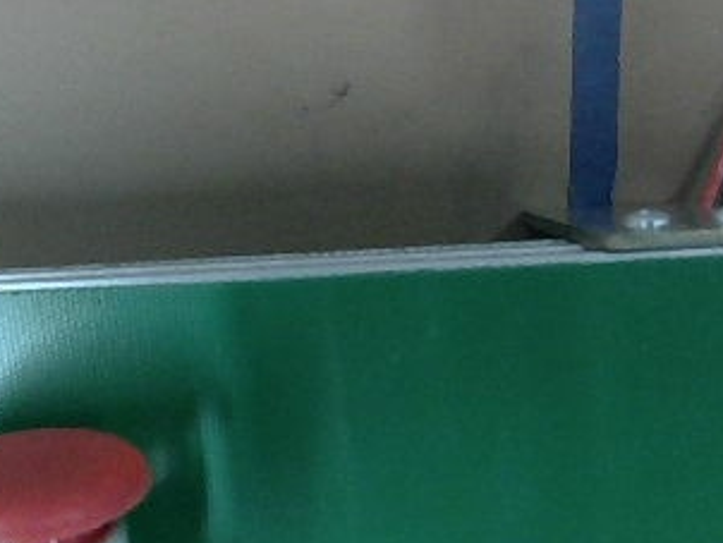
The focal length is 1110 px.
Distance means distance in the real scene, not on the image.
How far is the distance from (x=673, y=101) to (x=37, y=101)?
142 mm

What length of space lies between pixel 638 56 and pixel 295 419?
12.0cm

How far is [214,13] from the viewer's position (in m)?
0.251

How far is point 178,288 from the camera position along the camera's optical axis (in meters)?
0.185

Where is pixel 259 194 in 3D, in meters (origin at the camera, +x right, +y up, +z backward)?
(-0.023, 0.018, -0.256)

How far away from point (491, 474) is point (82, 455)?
6.9cm

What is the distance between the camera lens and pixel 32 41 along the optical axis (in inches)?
9.90

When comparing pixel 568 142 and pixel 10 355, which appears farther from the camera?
pixel 568 142

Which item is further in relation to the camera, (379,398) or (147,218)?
(147,218)

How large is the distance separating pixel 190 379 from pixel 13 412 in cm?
3.2

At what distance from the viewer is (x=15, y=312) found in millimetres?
185

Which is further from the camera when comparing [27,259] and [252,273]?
[27,259]

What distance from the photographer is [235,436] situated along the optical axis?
0.190 m

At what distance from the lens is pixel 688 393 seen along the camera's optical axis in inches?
7.44

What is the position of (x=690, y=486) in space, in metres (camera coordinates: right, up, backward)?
(0.055, -0.036, -0.192)

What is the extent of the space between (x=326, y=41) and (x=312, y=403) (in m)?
0.097

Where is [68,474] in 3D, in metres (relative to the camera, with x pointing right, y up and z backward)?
(-0.046, -0.032, -0.169)

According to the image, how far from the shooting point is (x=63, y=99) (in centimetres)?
25.3

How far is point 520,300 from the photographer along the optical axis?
18.6cm

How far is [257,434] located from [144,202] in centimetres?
8.6

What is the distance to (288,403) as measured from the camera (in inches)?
7.43
